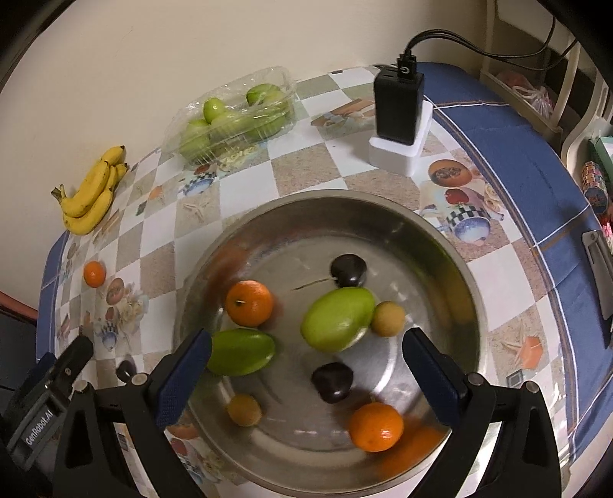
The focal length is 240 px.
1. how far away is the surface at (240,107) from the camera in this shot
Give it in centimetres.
30.0 cm.
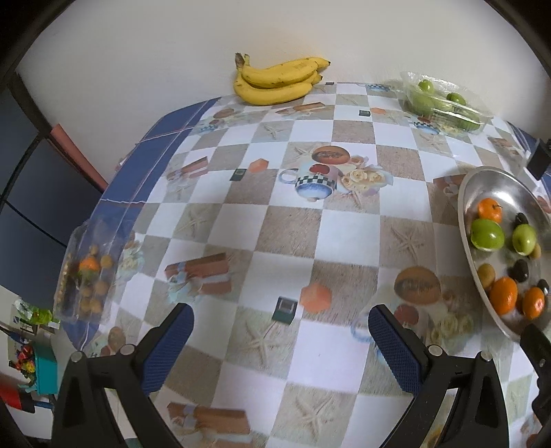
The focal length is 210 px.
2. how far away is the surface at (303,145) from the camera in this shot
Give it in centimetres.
29.4 cm.
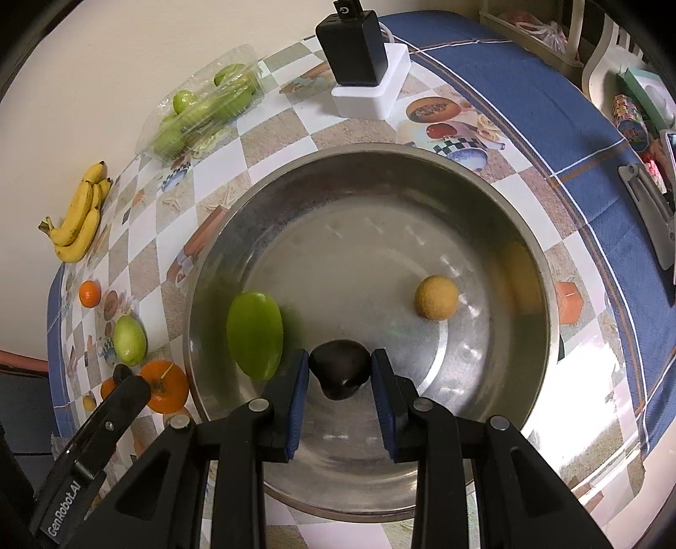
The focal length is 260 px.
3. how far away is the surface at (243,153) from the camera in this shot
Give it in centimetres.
22.6 cm.
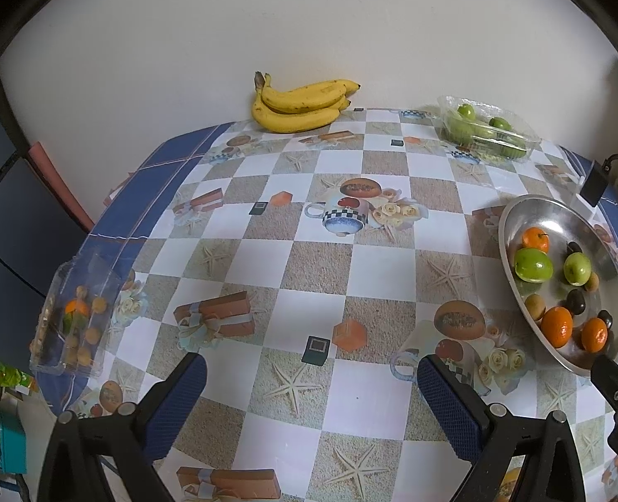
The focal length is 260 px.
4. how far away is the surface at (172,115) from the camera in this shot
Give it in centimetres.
56.3 cm.
